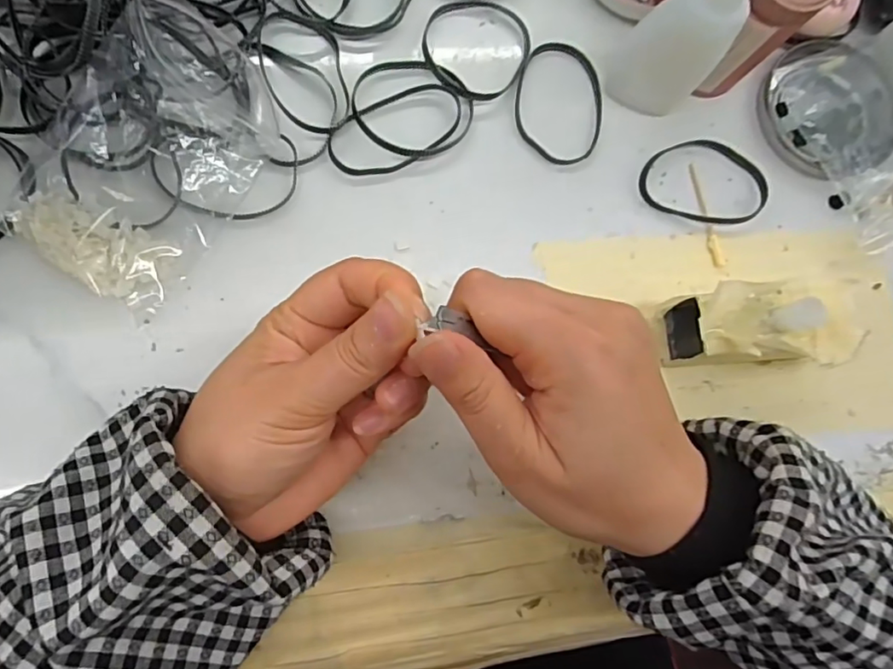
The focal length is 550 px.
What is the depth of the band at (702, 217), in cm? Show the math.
Opposite edges: (642, 166), (768, 202)
Physical size ≈ 7.2 cm
Size in pixels = √((768 − 642)² + (202 − 166)²) = 131 px
Distance from the camera = focal length × physical size / size in pixels = 550 × 7.2 / 131 = 30.2 cm
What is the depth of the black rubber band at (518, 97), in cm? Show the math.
Opposite edges: (559, 41), (559, 167)
Physical size ≈ 6.8 cm
Size in pixels = 167 − 41 = 126 px
Distance from the camera = focal length × physical size / size in pixels = 550 × 6.8 / 126 = 29.7 cm
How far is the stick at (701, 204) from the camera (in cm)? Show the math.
Opposite edges: (688, 166), (722, 270)
Physical size ≈ 5.9 cm
Size in pixels = √((722 − 688)² + (270 − 166)²) = 109 px
Distance from the camera = focal length × physical size / size in pixels = 550 × 5.9 / 109 = 29.8 cm
